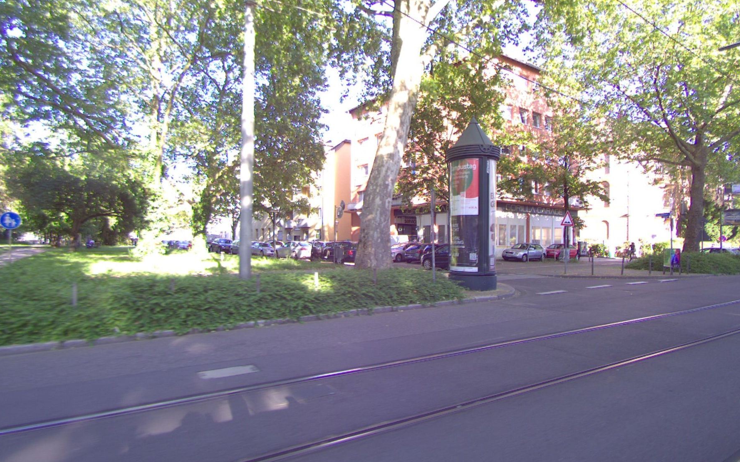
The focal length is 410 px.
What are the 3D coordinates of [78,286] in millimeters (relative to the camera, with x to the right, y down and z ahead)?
(-5490, 1004, 7609)

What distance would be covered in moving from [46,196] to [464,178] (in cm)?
3537

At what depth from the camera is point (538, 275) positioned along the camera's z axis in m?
18.2

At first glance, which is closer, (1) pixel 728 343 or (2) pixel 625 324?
(1) pixel 728 343

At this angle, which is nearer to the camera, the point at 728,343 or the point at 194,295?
the point at 728,343

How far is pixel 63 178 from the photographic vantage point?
34318 millimetres

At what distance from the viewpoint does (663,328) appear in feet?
23.6

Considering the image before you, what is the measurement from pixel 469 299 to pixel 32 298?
9345 millimetres

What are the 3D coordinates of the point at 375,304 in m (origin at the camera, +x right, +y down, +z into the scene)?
(0.13, 1.64, 9.46)

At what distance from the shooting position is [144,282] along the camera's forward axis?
7623mm

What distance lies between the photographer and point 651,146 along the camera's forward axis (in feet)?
92.1

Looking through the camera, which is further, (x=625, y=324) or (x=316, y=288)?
(x=316, y=288)

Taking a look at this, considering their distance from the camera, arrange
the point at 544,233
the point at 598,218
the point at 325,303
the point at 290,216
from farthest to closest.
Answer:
the point at 290,216, the point at 598,218, the point at 544,233, the point at 325,303

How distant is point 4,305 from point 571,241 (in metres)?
41.7

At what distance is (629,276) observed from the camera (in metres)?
18.2

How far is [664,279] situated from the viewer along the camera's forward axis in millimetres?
16113

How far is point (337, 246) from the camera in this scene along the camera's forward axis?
21.0m

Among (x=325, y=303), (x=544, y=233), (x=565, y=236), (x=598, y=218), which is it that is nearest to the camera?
(x=325, y=303)

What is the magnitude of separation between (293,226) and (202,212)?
2559 cm

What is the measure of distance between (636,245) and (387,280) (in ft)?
138

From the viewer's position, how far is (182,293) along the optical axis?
7.61m

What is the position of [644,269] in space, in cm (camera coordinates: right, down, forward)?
(1348, 184, 2032)

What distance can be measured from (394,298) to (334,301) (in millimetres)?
1617
